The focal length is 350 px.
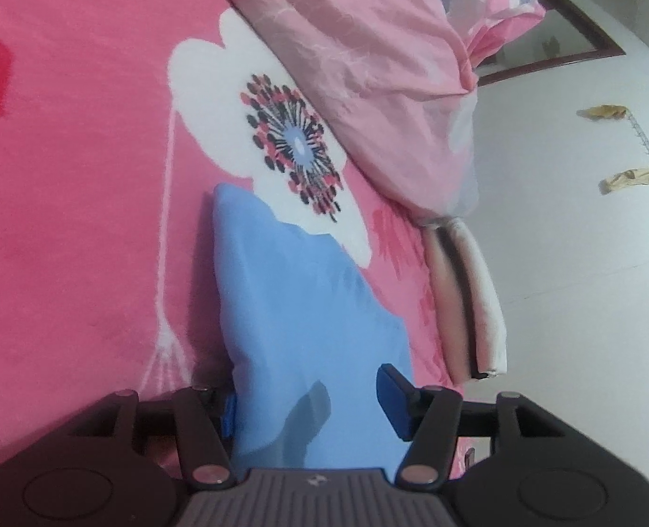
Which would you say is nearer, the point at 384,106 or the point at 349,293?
the point at 349,293

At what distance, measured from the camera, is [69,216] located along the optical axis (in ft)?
0.30

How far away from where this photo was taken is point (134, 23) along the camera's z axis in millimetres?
134

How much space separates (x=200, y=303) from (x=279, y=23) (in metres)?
0.25

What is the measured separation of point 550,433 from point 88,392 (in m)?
0.13

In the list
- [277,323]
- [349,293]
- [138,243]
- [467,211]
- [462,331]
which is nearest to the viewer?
[138,243]

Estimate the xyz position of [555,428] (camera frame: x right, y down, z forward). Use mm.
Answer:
(59, 40, 68)

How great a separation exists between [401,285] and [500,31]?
0.58 metres

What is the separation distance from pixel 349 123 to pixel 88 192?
292 millimetres

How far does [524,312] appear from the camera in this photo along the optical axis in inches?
52.36

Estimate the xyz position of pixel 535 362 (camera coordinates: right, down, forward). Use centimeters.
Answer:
(88.7, 39.6, 123.8)

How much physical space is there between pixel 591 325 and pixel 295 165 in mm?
1487

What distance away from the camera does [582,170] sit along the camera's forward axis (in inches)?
52.86

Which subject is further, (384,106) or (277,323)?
(384,106)

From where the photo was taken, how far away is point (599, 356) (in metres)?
1.09

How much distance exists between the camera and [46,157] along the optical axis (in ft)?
0.28

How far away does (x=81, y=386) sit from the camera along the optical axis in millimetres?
78

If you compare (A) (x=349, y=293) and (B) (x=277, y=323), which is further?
(A) (x=349, y=293)

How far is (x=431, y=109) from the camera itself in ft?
1.38

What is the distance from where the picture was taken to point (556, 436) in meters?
0.07

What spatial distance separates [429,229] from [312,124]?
0.40m

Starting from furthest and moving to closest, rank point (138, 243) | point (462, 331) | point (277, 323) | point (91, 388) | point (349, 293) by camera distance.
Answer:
1. point (462, 331)
2. point (349, 293)
3. point (277, 323)
4. point (138, 243)
5. point (91, 388)

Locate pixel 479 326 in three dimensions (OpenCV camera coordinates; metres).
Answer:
(0.261, 0.102, 0.545)
